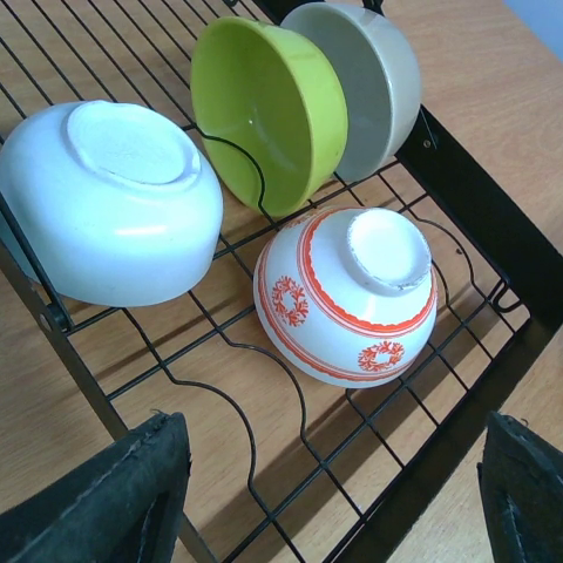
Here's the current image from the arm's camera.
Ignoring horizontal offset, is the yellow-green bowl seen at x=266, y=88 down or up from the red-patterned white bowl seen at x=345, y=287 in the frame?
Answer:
up
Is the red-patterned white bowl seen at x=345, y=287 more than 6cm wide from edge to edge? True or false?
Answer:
true
